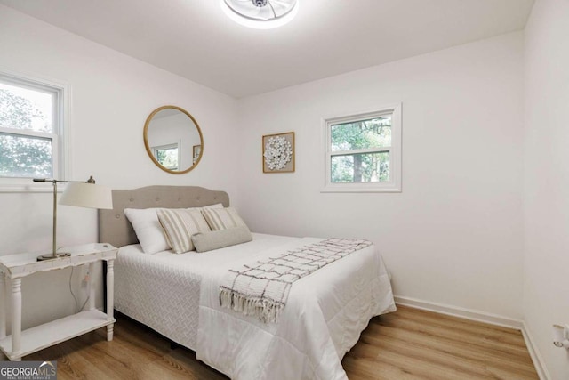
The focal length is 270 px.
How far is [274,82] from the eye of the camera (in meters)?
3.37

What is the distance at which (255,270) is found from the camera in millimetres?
1733

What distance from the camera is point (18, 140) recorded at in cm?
209

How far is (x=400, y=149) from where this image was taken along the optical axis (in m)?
2.79

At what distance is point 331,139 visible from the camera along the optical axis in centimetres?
327

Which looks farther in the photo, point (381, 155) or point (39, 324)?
point (381, 155)

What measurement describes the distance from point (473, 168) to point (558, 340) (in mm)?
1527

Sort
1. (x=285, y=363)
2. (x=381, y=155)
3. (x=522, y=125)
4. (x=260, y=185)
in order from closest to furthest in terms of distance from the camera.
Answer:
(x=285, y=363) < (x=522, y=125) < (x=381, y=155) < (x=260, y=185)

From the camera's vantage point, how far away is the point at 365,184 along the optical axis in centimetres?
301

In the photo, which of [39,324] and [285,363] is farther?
[39,324]

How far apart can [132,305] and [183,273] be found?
28.8 inches

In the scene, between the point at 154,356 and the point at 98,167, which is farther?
the point at 98,167

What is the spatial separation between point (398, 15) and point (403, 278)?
2.36 m

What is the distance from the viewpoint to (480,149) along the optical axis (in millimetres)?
2424

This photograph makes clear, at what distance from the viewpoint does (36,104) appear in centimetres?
219

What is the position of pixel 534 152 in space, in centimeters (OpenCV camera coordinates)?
(177, -26, 193)

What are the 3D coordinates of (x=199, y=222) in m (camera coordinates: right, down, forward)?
(-0.81, 0.30, 2.60)

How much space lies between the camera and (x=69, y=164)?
2273mm

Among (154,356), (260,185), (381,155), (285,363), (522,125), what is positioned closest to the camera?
(285,363)

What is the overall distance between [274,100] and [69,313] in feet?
10.2

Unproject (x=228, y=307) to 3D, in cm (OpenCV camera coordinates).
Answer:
(-33, 69, 160)

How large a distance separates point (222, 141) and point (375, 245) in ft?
7.80

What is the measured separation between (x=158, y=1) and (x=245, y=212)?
2622 mm
